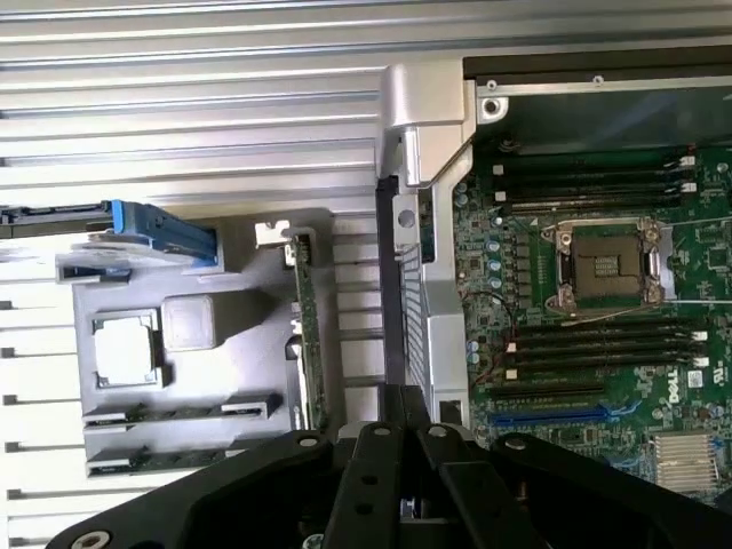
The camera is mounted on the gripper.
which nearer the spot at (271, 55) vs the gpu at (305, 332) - The gpu at (305, 332)
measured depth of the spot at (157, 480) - 384 mm
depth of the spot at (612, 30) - 368 mm
